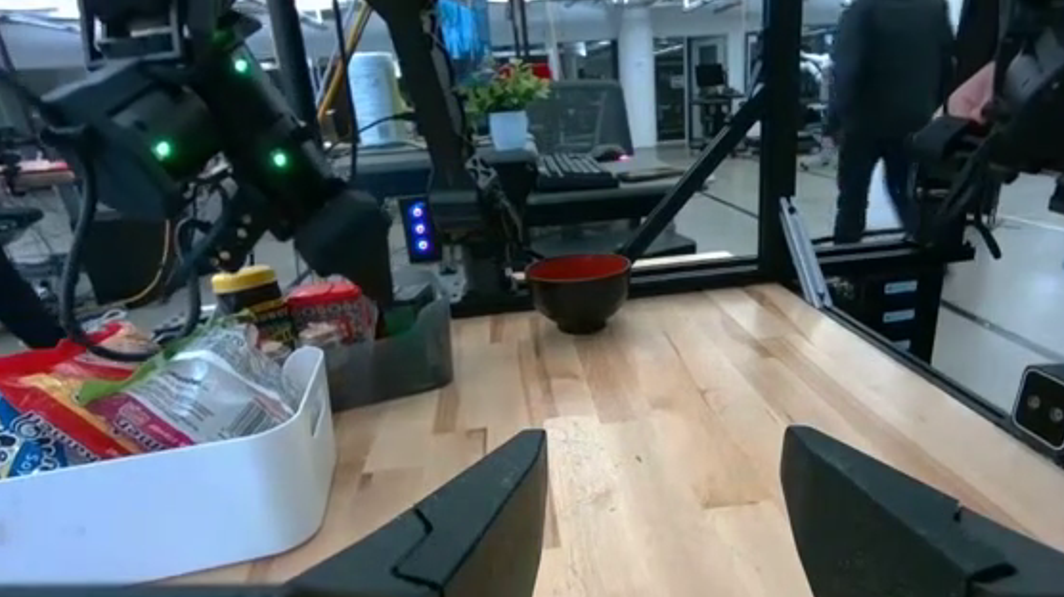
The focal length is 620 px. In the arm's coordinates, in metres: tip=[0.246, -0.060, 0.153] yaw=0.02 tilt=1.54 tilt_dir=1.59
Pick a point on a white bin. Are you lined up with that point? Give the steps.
White bin: pixel (150, 517)
Going straight down, the gripper lands: below the picture
Error right in the picture ≈ -0.268 m
Error up in the picture ≈ 0.175 m
Picture right, in the arm's axes = (cos(yaw), sin(yaw)) = (cos(0.02), sin(0.02)) = (1.000, 0.020)
Picture up, in the arm's axes = (-sin(yaw), cos(yaw)) = (-0.020, 1.000)
Move = error right × picture right + error up × picture up = -0.268 × (1.000, 0.020) + 0.175 × (-0.020, 1.000) = (-0.272, 0.170) m
Target = tip + move = (0.246, -0.060) + (-0.272, 0.170) = (-0.026, 0.110) m
Length of the move = √((-0.272)² + 0.170²) = 0.321 m
Lined up (within 0.02 m)? 0.321 ≥ 0.02, so no
